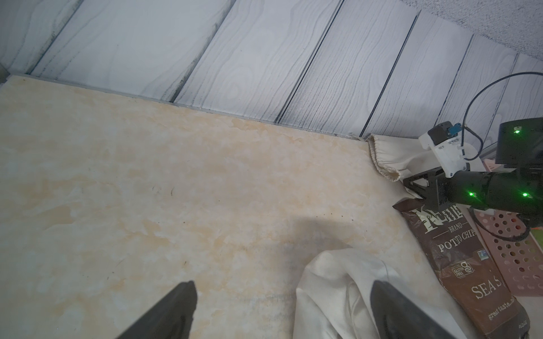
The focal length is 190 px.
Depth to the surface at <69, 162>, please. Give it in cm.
26
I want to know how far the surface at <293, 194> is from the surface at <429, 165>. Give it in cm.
29
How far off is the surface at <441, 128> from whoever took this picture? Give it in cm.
33
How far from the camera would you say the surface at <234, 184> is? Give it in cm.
32
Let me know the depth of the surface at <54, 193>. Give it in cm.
24
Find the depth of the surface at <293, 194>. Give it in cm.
35
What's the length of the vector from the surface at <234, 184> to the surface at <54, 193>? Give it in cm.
23
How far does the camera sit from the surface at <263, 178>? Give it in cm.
35
